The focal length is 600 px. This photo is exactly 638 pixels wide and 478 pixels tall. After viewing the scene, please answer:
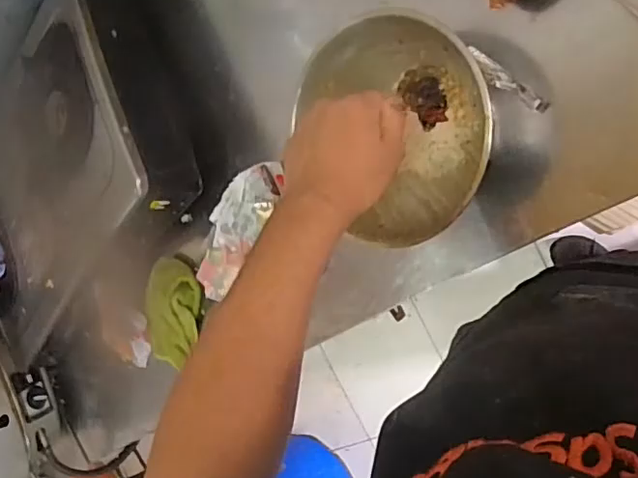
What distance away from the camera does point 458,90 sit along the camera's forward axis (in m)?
0.508

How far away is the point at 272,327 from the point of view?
376mm

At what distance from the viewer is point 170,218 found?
2.519 ft

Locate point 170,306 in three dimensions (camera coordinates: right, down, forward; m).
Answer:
(-0.198, 0.082, 0.772)

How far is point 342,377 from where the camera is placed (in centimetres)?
177.3

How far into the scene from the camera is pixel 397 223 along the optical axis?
0.509m

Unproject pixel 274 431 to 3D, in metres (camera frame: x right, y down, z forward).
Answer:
(-0.031, 0.122, 0.369)

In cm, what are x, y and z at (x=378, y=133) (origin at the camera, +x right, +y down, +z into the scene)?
(4.1, -7.8, 43.6)

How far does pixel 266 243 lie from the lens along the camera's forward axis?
16.24 inches

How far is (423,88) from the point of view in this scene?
531 millimetres

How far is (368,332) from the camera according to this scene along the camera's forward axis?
1648 mm

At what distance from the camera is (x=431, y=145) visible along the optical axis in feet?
1.752
